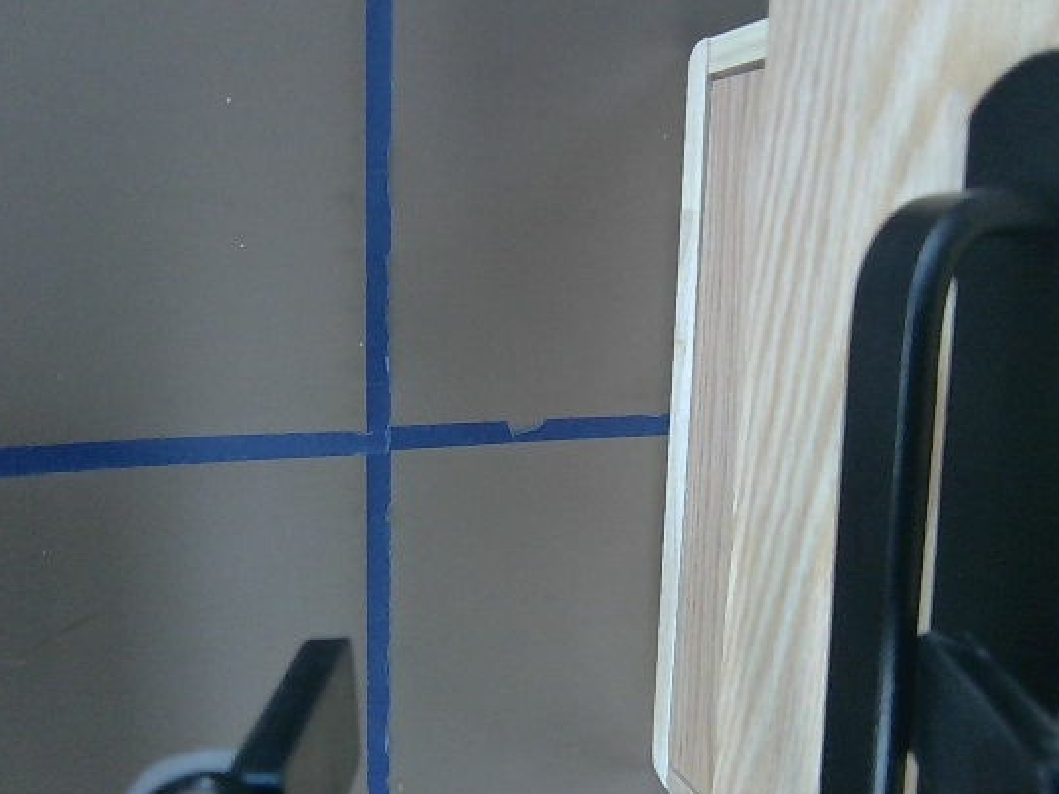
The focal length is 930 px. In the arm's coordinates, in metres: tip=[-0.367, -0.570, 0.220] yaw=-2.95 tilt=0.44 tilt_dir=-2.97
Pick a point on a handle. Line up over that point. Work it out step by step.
Handle: pixel (884, 561)
Where the gripper would land: (363, 431)
Offset right in the image ≈ 0.025 m
Offset up in the image ≈ 0.024 m, ignoring height (the point only appears below the landing spot because of the viewpoint)
Image right, in the arm's axes = (cos(yaw), sin(yaw)) = (cos(-2.95), sin(-2.95)) = (-0.982, -0.190)
Image up, in the arm's axes = (-sin(yaw), cos(yaw)) = (0.190, -0.982)
Move = offset right × image right + offset up × image up = 0.025 × (-0.982, -0.190) + 0.024 × (0.190, -0.982) = (-0.020, -0.028) m
Goal = tip + move = (-0.367, -0.570) + (-0.020, -0.028) = (-0.387, -0.598) m
Length of the move = √((-0.020)² + (-0.028)²) = 0.034 m
Lined up to begin with (within 0.02 m)? 0.034 ≥ 0.02, so no
